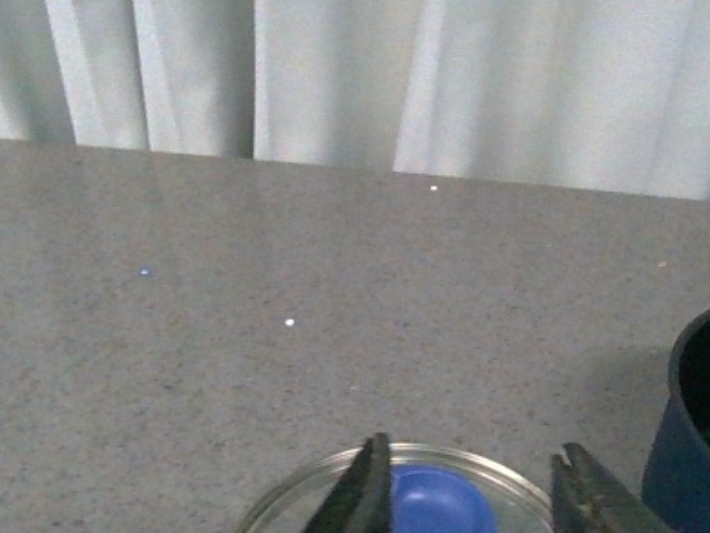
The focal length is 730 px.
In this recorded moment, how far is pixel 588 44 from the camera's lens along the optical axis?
0.580 meters

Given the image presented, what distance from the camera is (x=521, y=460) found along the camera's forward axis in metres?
0.363

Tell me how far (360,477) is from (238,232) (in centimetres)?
50.0

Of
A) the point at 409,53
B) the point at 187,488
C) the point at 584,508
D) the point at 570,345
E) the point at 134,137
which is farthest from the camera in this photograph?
the point at 134,137

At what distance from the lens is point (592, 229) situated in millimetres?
583

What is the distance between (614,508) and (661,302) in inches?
17.78

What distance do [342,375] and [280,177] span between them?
0.285 metres

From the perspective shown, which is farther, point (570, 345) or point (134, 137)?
point (134, 137)

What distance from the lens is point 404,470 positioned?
28.5 centimetres

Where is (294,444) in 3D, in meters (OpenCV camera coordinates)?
(-0.031, 0.092, 0.375)

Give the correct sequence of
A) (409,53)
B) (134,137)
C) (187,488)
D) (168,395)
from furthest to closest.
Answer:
(134,137) → (409,53) → (168,395) → (187,488)

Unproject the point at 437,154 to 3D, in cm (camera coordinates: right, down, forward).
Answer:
(7.3, -9.9, 65.1)

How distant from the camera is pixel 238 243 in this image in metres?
0.561

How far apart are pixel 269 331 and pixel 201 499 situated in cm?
13.9

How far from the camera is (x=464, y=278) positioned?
20.32 inches

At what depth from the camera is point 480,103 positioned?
2.054 feet

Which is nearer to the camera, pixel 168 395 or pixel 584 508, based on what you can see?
pixel 584 508

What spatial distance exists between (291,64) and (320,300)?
22.4 centimetres

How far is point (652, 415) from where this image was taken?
15.44 inches

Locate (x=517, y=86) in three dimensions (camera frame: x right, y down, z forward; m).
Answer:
(0.139, -0.152, 0.622)

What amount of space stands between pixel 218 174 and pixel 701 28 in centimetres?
41.9

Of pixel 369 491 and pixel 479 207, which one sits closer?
pixel 369 491

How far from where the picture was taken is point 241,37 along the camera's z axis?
0.646 metres
